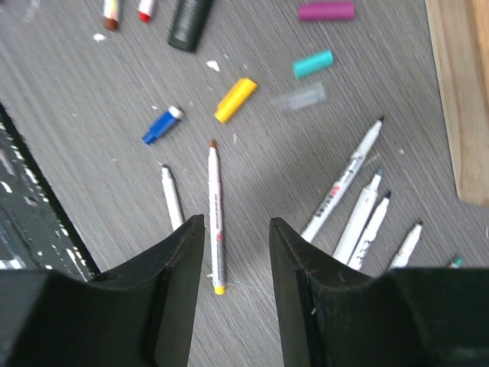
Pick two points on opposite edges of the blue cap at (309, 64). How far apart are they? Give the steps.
Physical size ≈ 3.1 cm
Opposite edges: (294, 71), (332, 56)
Size in pixels = √((332 − 294)² + (71 − 56)²) = 41 px
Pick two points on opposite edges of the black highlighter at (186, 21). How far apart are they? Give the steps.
Physical size ≈ 2.4 cm
Opposite edges: (174, 17), (203, 27)
Size in pixels = √((203 − 174)² + (27 − 17)²) = 31 px
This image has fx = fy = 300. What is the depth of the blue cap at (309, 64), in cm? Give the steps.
Distance = focal length × physical size ÷ size in pixels = 300 × 3.1 ÷ 41 = 22.7 cm
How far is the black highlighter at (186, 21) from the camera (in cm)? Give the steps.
Distance = focal length × physical size ÷ size in pixels = 300 × 2.4 ÷ 31 = 23.2 cm
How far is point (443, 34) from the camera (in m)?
0.214
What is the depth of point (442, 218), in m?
0.244
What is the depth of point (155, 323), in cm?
6.5
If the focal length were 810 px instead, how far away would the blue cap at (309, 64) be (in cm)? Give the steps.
Distance = focal length × physical size ÷ size in pixels = 810 × 3.1 ÷ 41 = 61.2 cm
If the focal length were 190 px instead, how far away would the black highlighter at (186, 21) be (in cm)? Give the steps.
Distance = focal length × physical size ÷ size in pixels = 190 × 2.4 ÷ 31 = 14.7 cm
